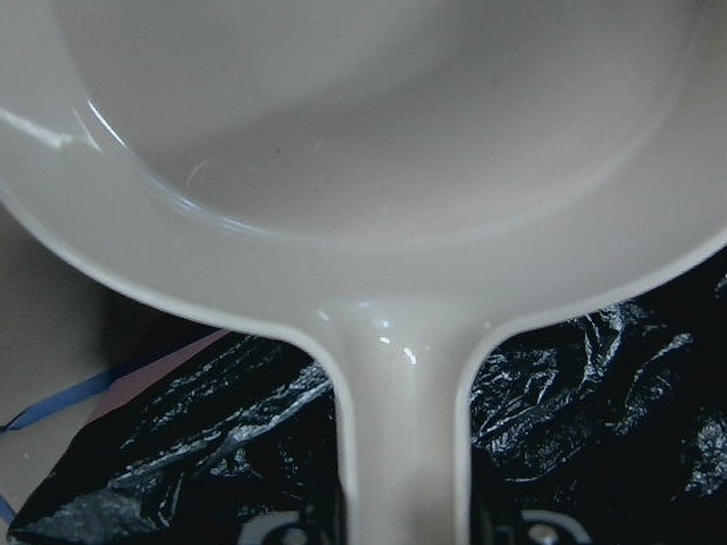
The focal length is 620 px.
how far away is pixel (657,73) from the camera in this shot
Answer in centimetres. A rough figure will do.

Approximately 19 cm.

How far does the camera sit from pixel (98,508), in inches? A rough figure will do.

Depth: 9 in.

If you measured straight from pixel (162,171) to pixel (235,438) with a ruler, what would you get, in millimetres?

It's about 96 mm.

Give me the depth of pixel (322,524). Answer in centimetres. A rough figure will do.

Close to 12 cm.

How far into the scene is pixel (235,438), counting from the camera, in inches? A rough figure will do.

9 in, roughly.

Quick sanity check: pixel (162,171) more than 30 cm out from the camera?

no

